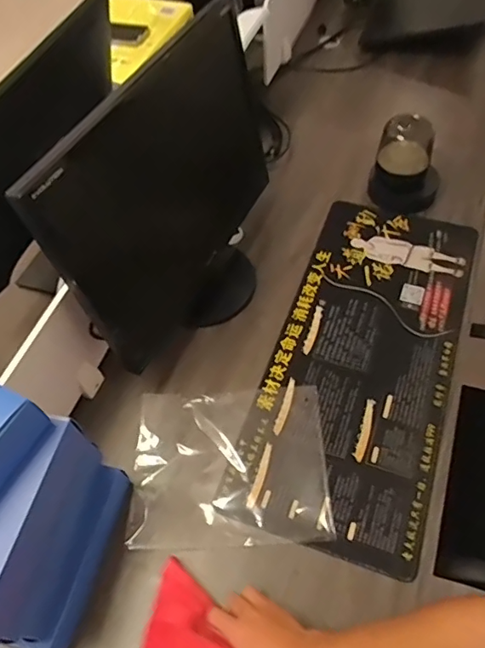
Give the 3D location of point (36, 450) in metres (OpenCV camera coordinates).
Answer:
(-0.226, 0.139, 0.561)

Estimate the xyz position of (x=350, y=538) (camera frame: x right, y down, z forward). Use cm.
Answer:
(15.0, 29.7, 69.0)

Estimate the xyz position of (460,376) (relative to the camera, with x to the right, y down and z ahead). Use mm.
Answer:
(674, 164, 1545)

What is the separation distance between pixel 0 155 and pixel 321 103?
0.797 metres

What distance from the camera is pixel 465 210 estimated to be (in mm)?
998

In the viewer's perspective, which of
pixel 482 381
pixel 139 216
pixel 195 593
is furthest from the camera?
pixel 482 381

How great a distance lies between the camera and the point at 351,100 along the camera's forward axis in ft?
4.264

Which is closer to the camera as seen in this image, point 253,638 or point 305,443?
point 253,638

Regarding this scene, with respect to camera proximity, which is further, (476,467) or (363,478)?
(476,467)

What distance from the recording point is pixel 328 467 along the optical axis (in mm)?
748

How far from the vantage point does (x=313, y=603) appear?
0.659 m

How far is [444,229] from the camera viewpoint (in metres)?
1.013

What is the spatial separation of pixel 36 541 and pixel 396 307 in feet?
2.199

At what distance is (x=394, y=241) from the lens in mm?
992

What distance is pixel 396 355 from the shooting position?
84.4 cm

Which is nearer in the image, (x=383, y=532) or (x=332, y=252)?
(x=383, y=532)

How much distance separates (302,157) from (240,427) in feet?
2.785

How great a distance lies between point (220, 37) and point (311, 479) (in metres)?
0.678

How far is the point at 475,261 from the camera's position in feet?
3.121

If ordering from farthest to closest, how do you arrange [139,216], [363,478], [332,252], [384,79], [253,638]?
[384,79]
[332,252]
[139,216]
[363,478]
[253,638]

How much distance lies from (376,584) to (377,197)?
0.742m

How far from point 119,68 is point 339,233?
58.5cm

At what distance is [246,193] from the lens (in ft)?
3.270
